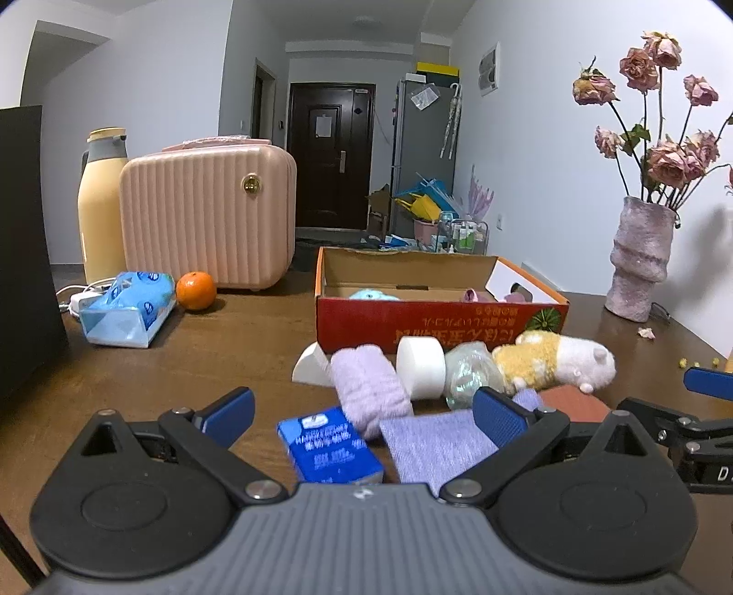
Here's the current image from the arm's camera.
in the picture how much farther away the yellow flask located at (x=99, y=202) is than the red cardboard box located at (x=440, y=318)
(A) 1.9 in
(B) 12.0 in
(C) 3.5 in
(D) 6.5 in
(C) 3.5 in
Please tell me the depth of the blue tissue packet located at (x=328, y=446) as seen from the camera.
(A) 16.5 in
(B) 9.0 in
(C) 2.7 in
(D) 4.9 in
(B) 9.0 in
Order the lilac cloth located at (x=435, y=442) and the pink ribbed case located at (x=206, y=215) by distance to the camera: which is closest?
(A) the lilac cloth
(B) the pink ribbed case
(A) the lilac cloth
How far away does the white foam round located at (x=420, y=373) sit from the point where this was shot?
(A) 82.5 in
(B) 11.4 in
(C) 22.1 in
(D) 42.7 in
(B) 11.4 in
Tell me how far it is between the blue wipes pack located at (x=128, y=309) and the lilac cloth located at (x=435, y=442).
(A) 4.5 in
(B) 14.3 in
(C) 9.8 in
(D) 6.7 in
(B) 14.3 in
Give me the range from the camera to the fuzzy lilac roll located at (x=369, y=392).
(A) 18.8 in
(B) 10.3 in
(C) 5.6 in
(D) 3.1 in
(B) 10.3 in
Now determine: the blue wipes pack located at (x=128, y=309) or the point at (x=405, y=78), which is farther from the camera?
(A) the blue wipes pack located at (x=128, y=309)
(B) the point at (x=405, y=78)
(B) the point at (x=405, y=78)
